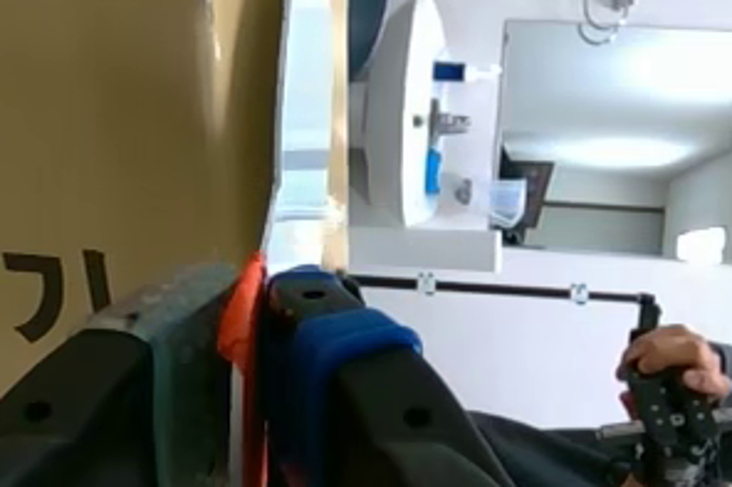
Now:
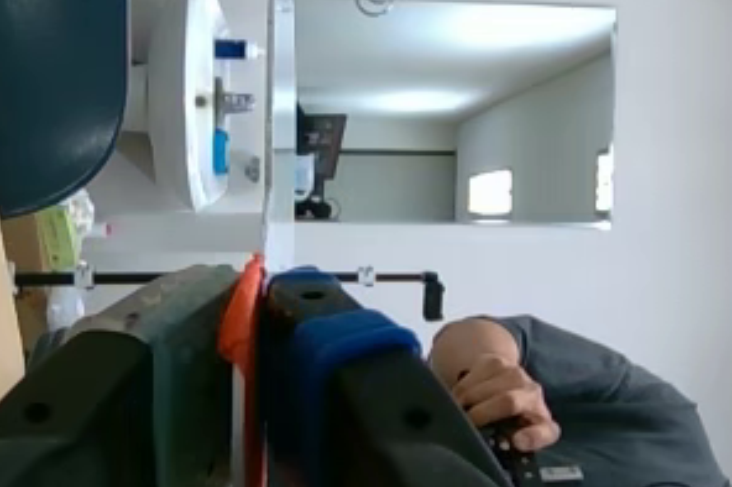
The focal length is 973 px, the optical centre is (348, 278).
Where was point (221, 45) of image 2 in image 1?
[440, 68]
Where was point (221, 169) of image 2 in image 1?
[432, 189]
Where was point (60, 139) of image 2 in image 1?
hidden
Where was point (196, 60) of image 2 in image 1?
[416, 78]
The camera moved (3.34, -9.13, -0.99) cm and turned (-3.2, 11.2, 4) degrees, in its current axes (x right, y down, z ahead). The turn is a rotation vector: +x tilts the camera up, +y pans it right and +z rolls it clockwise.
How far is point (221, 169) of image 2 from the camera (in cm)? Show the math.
Same point in image 1: (432, 189)
Lens distortion: small
With the camera's turn undone = (432, 189) rotated by (3.2, -11.2, -4) degrees = (233, 134)
Disparity in y = 134 - 169 = -35 px
Pixels from centre = 134 - 278 = -144 px
Depth = (focal length * move down - pixels from centre * move ahead) / disparity = (973 * (-9.13) - (-144) * (-0.99)) / (-35) = (-8883.49 - 142.56) / (-35) = -9026.05 / (-35) = 257.9 cm
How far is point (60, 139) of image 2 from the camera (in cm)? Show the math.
Same point in image 1: hidden, so can't triangulate
Estimated depth ≈ 59.4 cm
